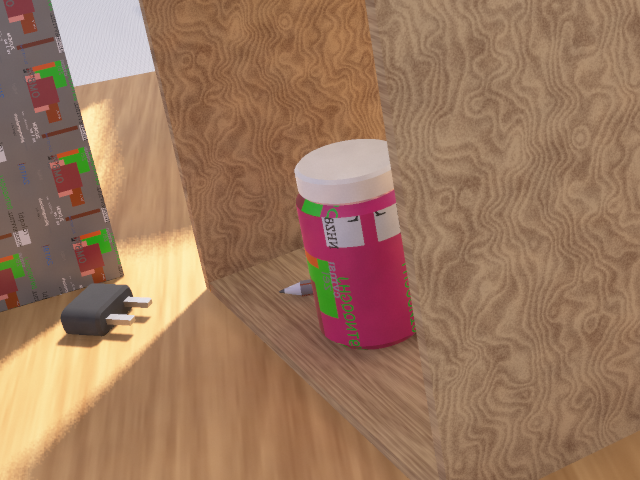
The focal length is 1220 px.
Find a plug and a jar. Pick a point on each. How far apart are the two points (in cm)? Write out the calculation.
Plug: pixel (101, 309), depth ≈ 76.3 cm
Jar: pixel (354, 244), depth ≈ 65.0 cm
Difference across the image ≈ 16.1 cm
Depth difference = 76.3 − 65.0 = 11.3 cm
Distance = √(difference across the image² + depth difference²) = √(16.1² + 11.3²) = 19.7 cm
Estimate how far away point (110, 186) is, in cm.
100.2
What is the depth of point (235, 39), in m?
0.749
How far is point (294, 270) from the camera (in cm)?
79.0
